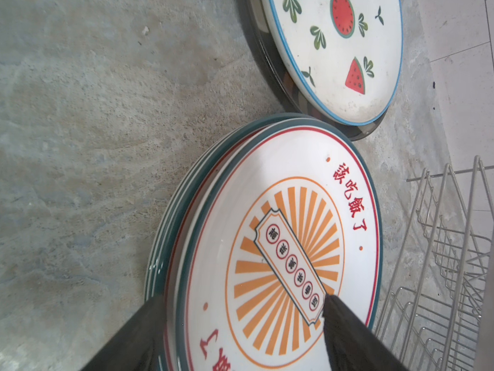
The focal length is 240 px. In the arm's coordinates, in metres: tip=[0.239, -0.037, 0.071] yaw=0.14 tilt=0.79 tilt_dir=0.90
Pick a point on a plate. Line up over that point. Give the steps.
Plate: at (331, 4)
Spot straight below the gripper: (211, 288)
Gap right in the picture ≈ 0.133 m
Gap up in the picture ≈ 0.198 m
Picture right, in the arm's axes = (cos(yaw), sin(yaw)) = (cos(0.14), sin(0.14)) = (0.990, 0.140)
Picture up, in the arm's axes = (-sin(yaw), cos(yaw)) = (-0.140, 0.990)
Move = gap right · picture right + gap up · picture up = 0.133 · (0.990, 0.140) + 0.198 · (-0.140, 0.990) = (0.104, 0.215) m
Target = tip + move = (0.239, -0.037) + (0.104, 0.215) = (0.343, 0.178) m
Distance to move = √(0.104² + 0.215²) = 0.239 m
Lined up to begin with (within 0.02 m)? 0.239 ≥ 0.02, so no
